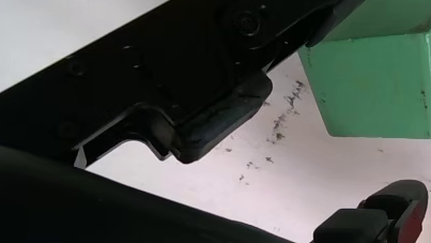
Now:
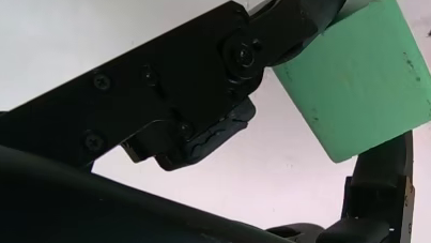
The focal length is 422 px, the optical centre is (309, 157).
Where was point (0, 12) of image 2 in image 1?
[53, 41]
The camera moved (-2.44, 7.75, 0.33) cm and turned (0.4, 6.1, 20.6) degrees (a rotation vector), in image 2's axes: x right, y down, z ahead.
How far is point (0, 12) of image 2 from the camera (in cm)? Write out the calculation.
Same point in image 1: (53, 41)
Lens distortion: too large to triangulate
Estimated depth: about 23.6 cm
